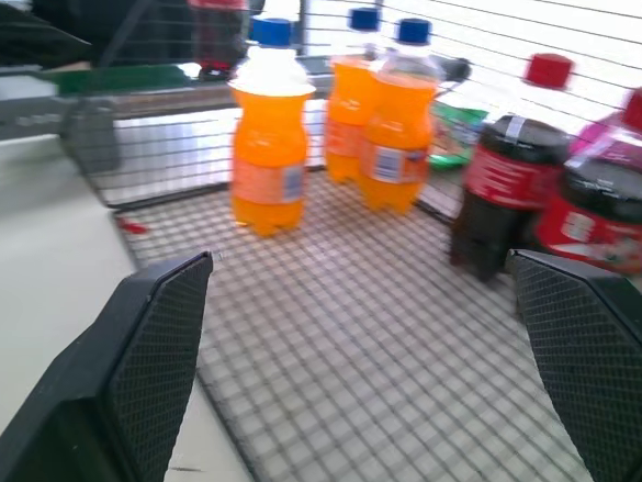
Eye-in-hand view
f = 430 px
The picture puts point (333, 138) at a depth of four hundred thirty-four millimetres.
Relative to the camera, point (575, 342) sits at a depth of seventy-seven millimetres.
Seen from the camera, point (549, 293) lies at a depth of eighty-seven millimetres.
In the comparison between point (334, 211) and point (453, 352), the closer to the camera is point (453, 352).
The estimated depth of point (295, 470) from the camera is two hundred fourteen millimetres.
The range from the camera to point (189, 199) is four hundred twenty-one millimetres.
